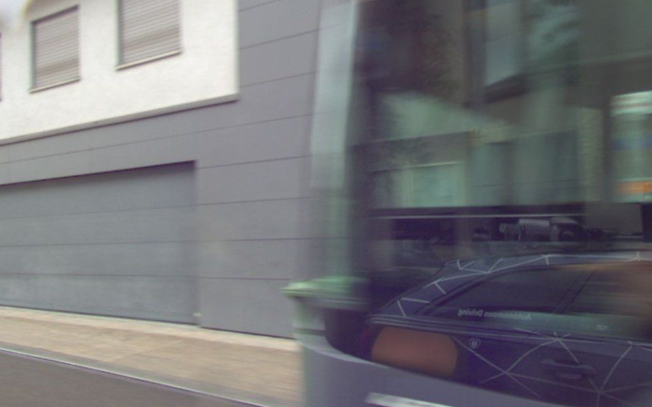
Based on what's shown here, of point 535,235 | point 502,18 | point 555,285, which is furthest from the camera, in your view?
point 535,235

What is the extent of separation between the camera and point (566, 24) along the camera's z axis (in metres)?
1.90

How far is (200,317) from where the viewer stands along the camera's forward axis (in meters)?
9.27

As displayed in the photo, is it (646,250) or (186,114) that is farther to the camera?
(186,114)

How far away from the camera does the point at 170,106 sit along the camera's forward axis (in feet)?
32.3

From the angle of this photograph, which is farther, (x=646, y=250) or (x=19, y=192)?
(x=19, y=192)

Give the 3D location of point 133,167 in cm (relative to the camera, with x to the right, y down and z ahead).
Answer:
(-294, -52, 1013)

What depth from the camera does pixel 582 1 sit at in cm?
184

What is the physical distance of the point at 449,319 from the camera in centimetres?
757

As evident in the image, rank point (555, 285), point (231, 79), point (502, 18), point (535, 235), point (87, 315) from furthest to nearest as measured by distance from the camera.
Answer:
point (87, 315) > point (231, 79) > point (535, 235) > point (555, 285) > point (502, 18)

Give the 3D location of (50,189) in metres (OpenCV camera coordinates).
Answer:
(-4.77, -0.23, 11.40)

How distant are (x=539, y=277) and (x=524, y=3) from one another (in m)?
4.64

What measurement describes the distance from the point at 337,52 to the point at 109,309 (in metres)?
9.23

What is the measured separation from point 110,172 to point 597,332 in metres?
7.43

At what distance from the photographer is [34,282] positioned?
11.7m

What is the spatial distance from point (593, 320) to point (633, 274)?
4.82m

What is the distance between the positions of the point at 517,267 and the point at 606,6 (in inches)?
205

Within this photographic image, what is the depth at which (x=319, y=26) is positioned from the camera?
7.27 feet

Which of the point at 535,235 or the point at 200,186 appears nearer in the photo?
the point at 535,235

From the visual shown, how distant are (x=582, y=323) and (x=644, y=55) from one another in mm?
5317

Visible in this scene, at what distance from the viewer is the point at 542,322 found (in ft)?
20.6

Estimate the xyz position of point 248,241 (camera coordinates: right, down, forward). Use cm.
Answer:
(-102, 48, 887)

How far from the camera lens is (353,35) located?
6.63ft
